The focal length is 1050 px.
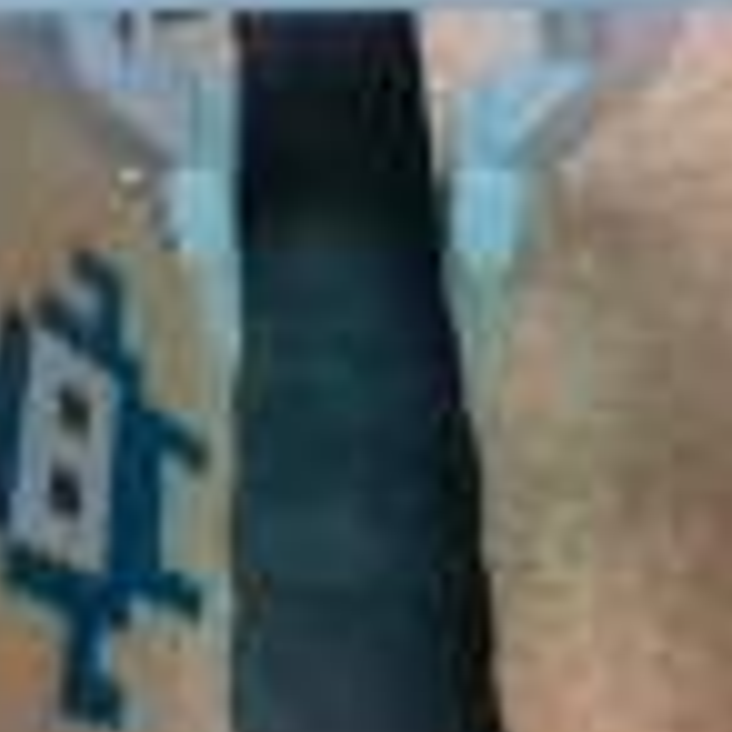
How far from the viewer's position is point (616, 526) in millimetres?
269

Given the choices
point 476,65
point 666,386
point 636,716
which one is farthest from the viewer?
point 476,65

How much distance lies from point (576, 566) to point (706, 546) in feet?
0.106

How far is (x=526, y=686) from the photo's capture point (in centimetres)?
26.0

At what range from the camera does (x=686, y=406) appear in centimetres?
27.5

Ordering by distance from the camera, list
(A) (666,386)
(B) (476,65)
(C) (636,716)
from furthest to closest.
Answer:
(B) (476,65), (A) (666,386), (C) (636,716)

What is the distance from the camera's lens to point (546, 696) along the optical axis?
10.14 inches

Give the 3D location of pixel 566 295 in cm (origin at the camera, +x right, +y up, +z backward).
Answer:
(5.8, 2.0, -30.5)

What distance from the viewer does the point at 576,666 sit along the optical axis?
258mm

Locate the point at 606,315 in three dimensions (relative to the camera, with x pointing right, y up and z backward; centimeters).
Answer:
(6.8, 1.4, -29.7)

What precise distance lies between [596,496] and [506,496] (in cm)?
2.5

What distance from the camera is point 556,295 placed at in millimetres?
306

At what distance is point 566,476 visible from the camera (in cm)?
28.0

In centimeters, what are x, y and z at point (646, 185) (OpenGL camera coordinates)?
(8.3, 5.3, -31.0)

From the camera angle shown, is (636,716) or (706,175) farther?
(706,175)

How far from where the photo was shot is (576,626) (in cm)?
26.2

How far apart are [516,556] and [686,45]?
0.557 feet

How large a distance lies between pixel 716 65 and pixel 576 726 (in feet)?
0.650

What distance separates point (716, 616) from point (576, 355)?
0.080m

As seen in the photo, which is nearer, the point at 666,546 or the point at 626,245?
the point at 666,546

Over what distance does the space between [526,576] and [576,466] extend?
3.2 cm

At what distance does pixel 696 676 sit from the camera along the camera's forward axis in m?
0.245
